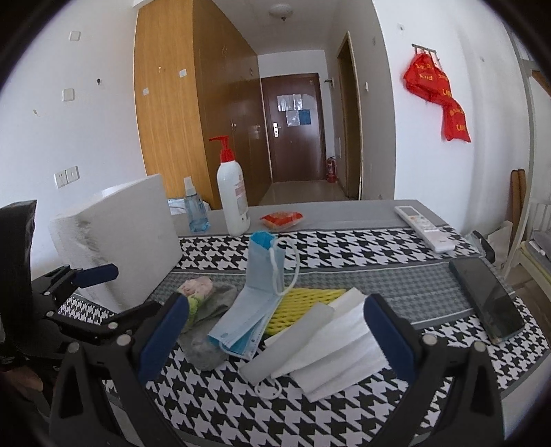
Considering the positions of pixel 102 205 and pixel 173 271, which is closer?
pixel 102 205

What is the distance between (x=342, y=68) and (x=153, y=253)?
284.8cm

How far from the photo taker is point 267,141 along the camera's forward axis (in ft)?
11.659

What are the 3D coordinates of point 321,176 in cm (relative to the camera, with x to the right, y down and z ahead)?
(83.8, -105.9, 374.2)

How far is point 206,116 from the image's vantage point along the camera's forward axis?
4.338 ft

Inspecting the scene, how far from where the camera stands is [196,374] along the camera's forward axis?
0.162 meters

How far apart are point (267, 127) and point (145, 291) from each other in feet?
12.312

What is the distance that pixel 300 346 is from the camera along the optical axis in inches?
6.82

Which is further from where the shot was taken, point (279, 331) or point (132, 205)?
point (132, 205)

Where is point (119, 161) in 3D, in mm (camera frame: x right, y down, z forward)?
(-1122, -526, 1141)

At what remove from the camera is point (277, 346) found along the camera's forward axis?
177mm

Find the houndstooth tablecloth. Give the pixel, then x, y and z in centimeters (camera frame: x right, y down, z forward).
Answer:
[344, 248], at (11.3, 2.3, 33.7)

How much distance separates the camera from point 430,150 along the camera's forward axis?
3.325 ft

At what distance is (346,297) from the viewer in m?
0.212

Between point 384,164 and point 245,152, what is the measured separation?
154.3cm

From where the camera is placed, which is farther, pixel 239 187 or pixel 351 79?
pixel 351 79

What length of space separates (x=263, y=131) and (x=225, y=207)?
3.315 meters

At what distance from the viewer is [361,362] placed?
15.4 cm
